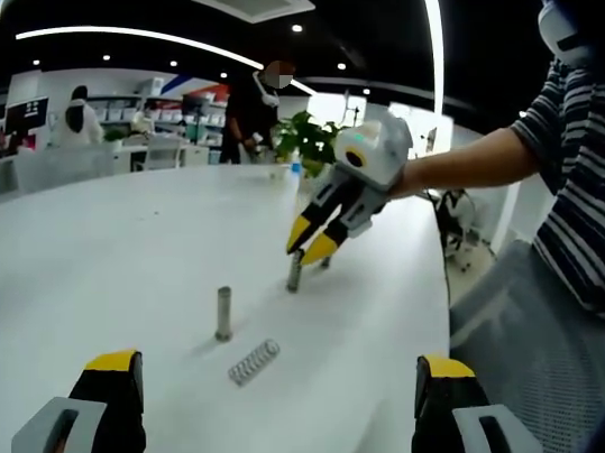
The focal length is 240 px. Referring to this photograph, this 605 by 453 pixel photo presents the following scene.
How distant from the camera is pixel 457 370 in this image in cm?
7.3

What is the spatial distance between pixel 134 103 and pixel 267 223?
15.936 feet

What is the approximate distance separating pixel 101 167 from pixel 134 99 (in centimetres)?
408.1

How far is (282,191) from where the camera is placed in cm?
86.5

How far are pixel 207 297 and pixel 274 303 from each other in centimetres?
8.0

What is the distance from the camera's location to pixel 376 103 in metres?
4.50

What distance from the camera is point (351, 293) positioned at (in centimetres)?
32.3

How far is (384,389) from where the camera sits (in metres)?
0.17

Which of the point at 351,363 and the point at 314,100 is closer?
the point at 351,363

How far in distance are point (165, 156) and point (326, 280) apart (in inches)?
109.49

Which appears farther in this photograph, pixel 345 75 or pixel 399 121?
pixel 345 75

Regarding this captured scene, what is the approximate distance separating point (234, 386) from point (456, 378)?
0.532 feet

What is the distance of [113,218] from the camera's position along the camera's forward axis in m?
0.40

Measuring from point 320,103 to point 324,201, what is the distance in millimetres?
5546

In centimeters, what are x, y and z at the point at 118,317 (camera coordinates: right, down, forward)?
(-19.0, 9.2, 17.8)

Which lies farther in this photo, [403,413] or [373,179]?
[373,179]

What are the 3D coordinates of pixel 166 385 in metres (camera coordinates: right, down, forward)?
(-0.106, 0.125, 0.134)

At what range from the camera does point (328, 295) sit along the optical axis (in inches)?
12.08

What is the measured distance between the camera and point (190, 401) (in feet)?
0.42

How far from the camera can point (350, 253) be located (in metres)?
0.45

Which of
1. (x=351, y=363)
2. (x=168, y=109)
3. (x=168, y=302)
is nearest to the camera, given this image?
(x=351, y=363)

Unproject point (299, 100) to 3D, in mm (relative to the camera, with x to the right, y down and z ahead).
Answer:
(-32, -3072, 5203)

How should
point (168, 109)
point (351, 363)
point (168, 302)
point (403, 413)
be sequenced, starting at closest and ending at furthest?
point (403, 413), point (351, 363), point (168, 302), point (168, 109)
